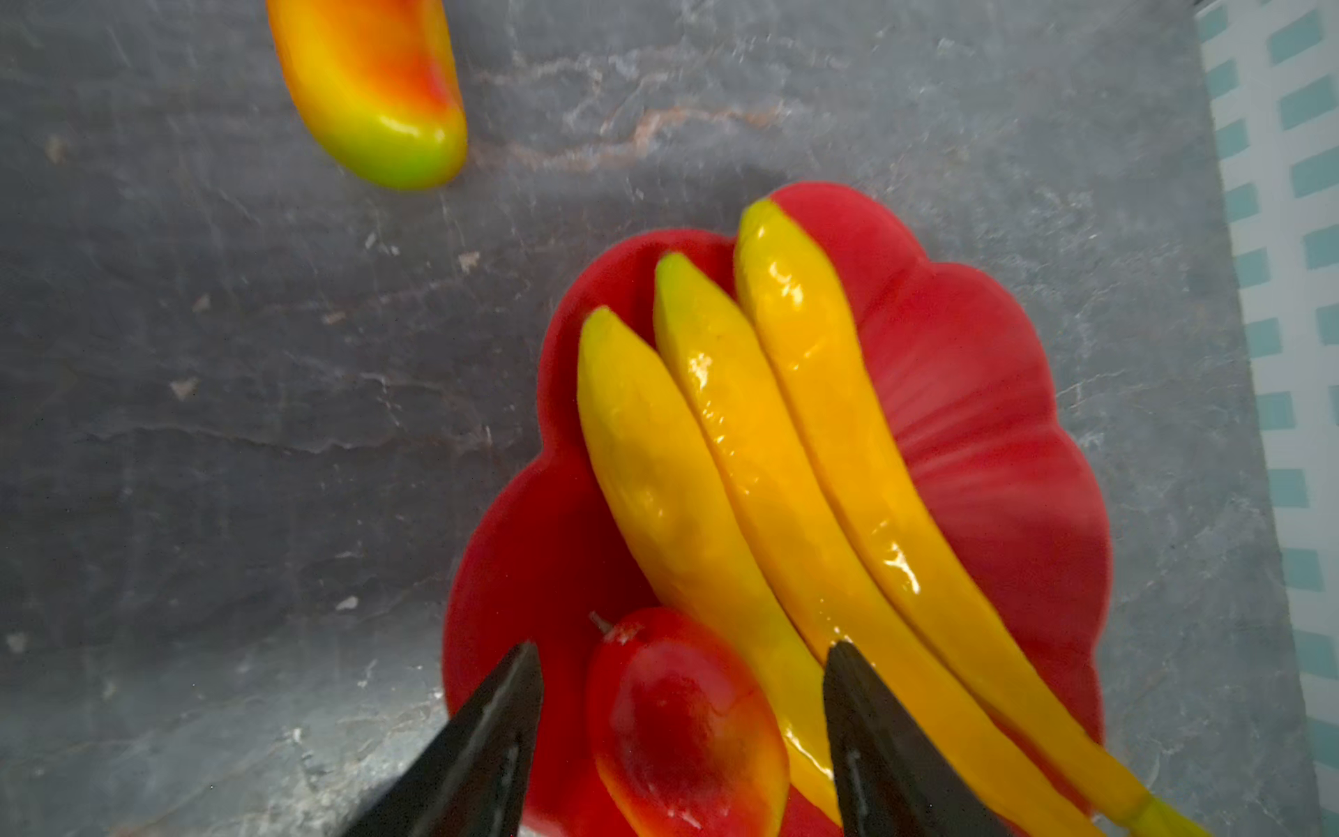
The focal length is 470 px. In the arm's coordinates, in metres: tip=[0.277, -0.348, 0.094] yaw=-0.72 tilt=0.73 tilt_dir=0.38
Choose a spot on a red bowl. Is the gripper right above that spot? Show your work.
Red bowl: pixel (955, 358)
Spot straight below the gripper: (615, 625)
Gap right in the picture: about 0.152 m
Gap up in the picture: about 0.086 m
Picture right, in the arm's axes = (cos(yaw), sin(yaw)) = (cos(-0.72), sin(-0.72)) = (0.752, -0.659)
Picture up, in the arm's axes = (-sin(yaw), cos(yaw)) = (0.659, 0.752)
Move = gap right * picture right + gap up * picture up = 0.152 * (0.752, -0.659) + 0.086 * (0.659, 0.752) = (0.171, -0.035) m
Goal = tip + move = (0.277, -0.348) + (0.171, -0.035) = (0.448, -0.383) m
Length of the move = sqrt(0.171^2 + (-0.035)^2) = 0.175 m
Lined up (within 0.02 m)? 0.175 >= 0.02, so no
